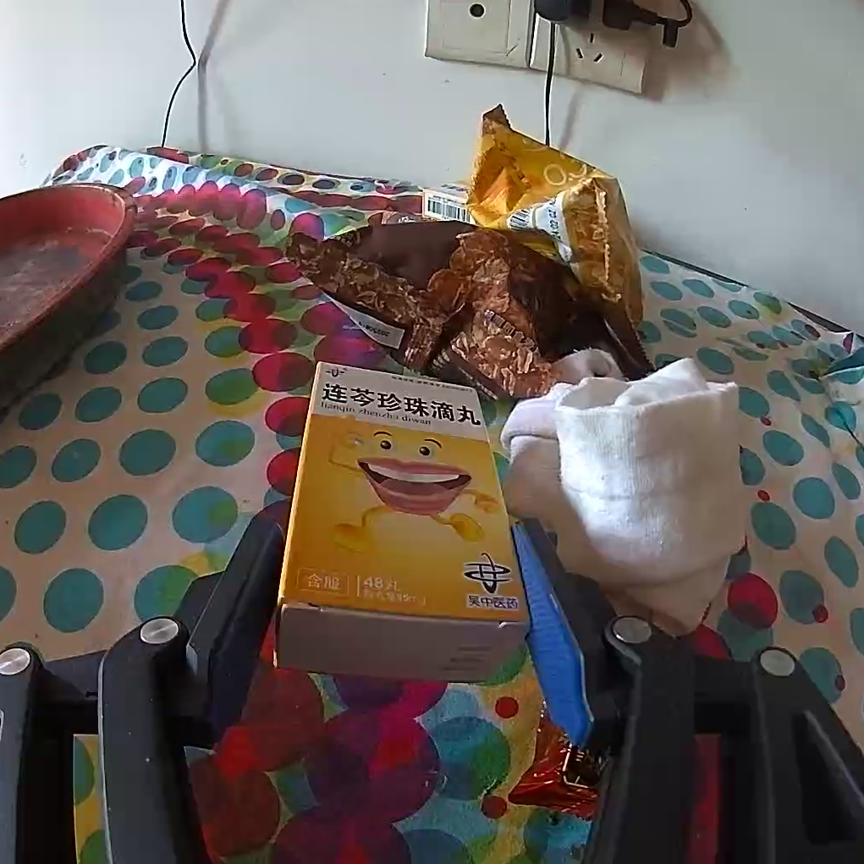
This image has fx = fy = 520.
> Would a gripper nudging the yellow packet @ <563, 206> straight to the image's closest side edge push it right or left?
right
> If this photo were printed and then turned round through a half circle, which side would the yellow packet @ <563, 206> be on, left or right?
left
